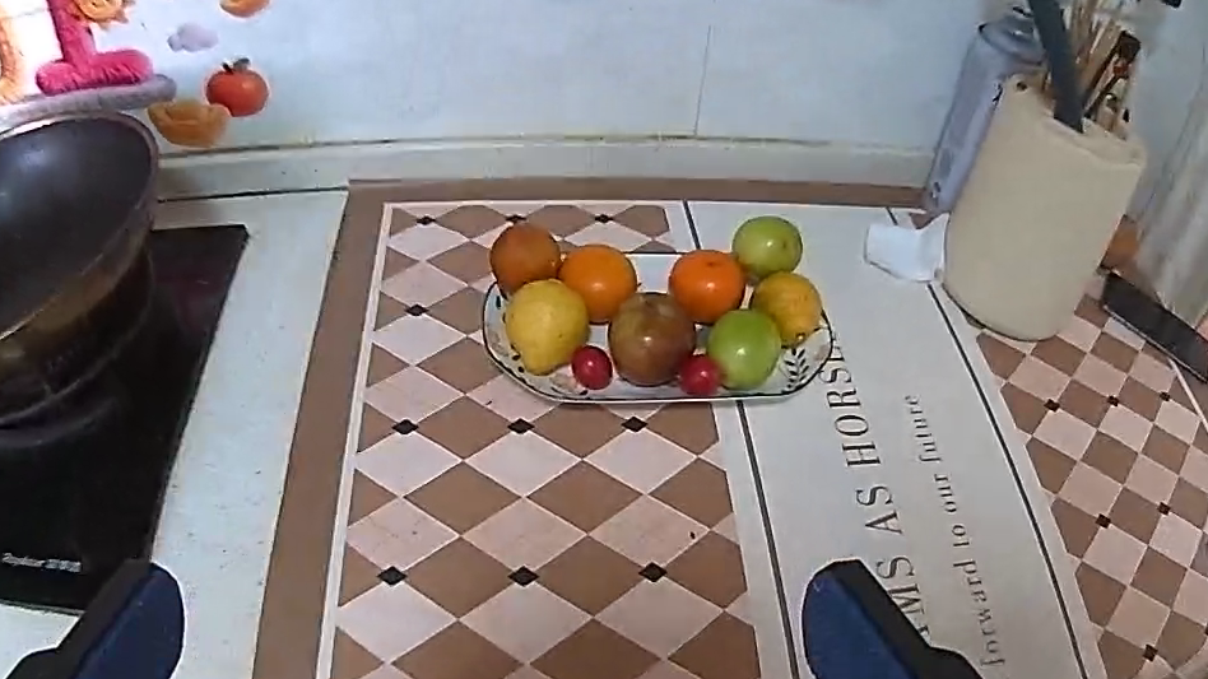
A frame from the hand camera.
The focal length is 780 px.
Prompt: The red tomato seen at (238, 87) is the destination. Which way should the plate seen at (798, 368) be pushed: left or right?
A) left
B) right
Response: A)

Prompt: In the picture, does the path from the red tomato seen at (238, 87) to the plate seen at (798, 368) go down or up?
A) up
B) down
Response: B)

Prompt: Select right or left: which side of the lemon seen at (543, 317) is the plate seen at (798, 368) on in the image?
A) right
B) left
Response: A)

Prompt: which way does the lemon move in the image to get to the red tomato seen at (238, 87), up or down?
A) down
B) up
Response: B)

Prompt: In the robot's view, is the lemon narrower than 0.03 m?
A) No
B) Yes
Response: A)

